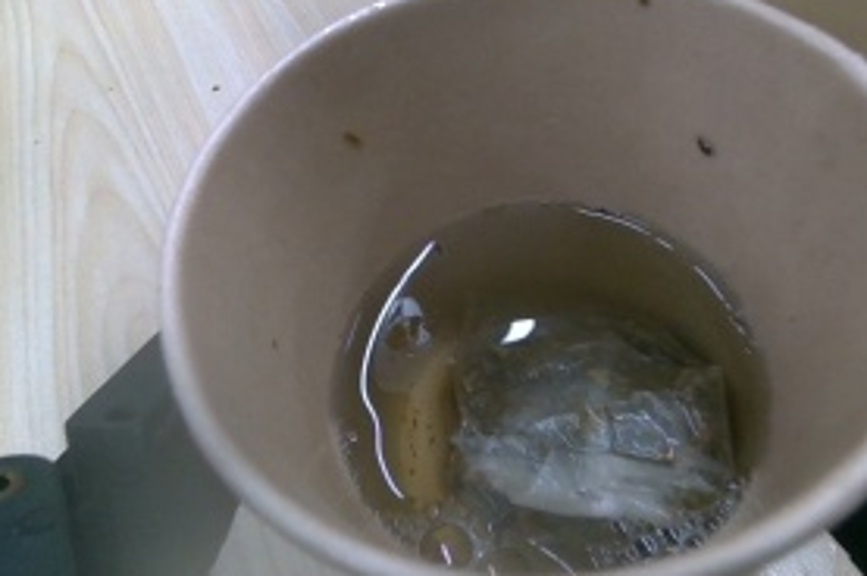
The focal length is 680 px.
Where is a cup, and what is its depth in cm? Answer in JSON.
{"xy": [611, 89], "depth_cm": 7.7}
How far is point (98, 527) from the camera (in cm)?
6.3
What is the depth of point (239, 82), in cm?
21.7
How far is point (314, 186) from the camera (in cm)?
7.7
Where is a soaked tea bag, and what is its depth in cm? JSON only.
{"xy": [593, 436], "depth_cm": 8.5}
